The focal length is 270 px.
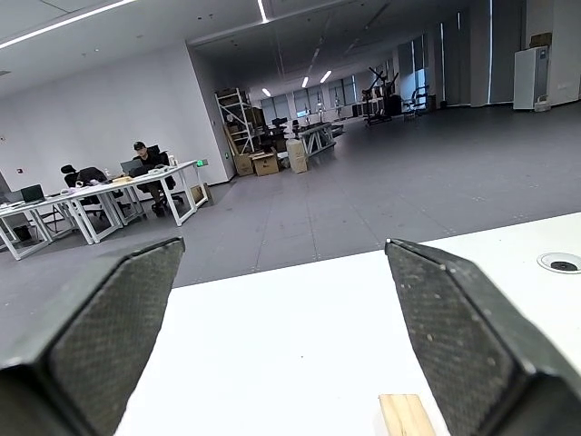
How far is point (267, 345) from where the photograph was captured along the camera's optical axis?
1.284ft

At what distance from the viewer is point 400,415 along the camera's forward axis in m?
0.25

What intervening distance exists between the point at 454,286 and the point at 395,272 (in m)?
0.03

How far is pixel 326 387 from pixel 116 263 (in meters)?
0.31

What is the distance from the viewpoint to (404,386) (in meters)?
0.29

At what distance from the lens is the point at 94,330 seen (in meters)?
0.06

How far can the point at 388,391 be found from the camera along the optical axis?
0.29 metres

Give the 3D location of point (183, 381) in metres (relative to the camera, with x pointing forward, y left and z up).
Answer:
(0.368, 0.141, -0.200)

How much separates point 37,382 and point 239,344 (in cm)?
38.4

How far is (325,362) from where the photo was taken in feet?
1.12

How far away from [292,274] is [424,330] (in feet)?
1.54

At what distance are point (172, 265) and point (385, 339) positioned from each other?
332 mm

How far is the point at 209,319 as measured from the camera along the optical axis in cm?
47.7

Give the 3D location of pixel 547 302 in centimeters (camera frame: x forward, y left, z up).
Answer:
(34.7, -32.7, -9.0)

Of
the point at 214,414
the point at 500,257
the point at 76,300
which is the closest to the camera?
the point at 76,300

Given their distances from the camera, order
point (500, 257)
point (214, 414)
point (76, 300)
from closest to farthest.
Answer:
1. point (76, 300)
2. point (214, 414)
3. point (500, 257)

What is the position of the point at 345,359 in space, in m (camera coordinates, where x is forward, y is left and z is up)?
(0.340, -0.069, -0.157)

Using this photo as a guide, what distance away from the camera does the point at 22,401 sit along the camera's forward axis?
50 mm

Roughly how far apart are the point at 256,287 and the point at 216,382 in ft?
0.65

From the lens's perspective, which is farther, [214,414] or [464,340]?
[214,414]

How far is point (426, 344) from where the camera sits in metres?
0.07

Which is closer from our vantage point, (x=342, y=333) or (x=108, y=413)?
(x=108, y=413)

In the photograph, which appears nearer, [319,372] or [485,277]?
[485,277]
